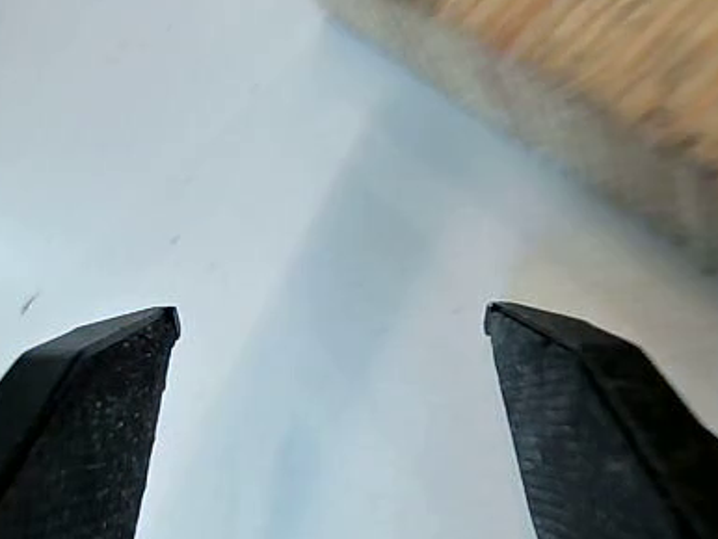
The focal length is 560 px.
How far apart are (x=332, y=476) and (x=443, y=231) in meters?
0.053

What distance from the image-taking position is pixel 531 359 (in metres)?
0.084

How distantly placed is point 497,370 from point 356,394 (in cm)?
2.7

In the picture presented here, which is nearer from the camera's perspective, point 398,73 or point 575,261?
point 575,261

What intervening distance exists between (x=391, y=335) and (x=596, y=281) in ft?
0.122

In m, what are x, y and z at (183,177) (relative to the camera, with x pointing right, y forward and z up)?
(-0.052, 0.162, 0.027)

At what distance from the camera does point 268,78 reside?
0.161m

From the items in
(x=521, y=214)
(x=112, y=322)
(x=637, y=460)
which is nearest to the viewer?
(x=637, y=460)

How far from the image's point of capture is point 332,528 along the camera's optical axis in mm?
99

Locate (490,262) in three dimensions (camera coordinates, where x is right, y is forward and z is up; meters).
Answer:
(0.024, 0.108, 0.001)

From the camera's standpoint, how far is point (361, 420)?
10.6 centimetres

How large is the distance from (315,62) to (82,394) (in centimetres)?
11.6

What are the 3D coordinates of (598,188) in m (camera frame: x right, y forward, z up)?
(0.043, 0.106, 0.015)

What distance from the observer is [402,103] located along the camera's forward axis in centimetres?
13.3

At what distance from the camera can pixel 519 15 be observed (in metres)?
0.112

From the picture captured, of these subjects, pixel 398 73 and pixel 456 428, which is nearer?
pixel 456 428

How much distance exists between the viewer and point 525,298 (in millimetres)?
104

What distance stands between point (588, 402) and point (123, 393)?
60 millimetres

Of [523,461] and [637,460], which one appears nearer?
[637,460]

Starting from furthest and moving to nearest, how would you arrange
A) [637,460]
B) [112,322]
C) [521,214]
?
[521,214], [112,322], [637,460]

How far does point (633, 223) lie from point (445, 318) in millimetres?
35

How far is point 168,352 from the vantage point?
9.8 centimetres

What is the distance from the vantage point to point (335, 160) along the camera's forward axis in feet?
0.449
